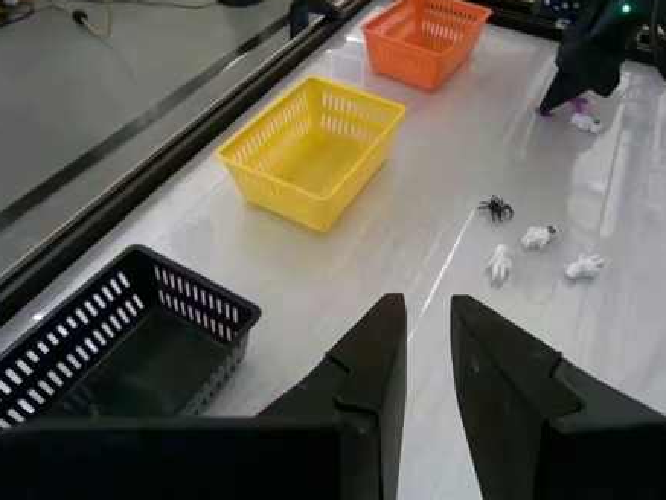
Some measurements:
**Question:** What's the left-right and up-down distance between where the gripper is pointing and the black basket at (131, 354), in cm? Round it.
**Answer:** Left: 19 centimetres, then down: 14 centimetres

**Question:** What is the forward (approach-axis) distance from the jaw tips to the yellow basket at (305, 156), in cm? Round it.
**Answer:** About 40 centimetres

**Question:** how far do the fingers have to go forward to get to the black basket at (131, 354)
I need it in cm. Round it.
**Answer:** About 20 centimetres

**Question:** The yellow basket at (305, 156) on the left side of the tool?
**Answer:** Yes

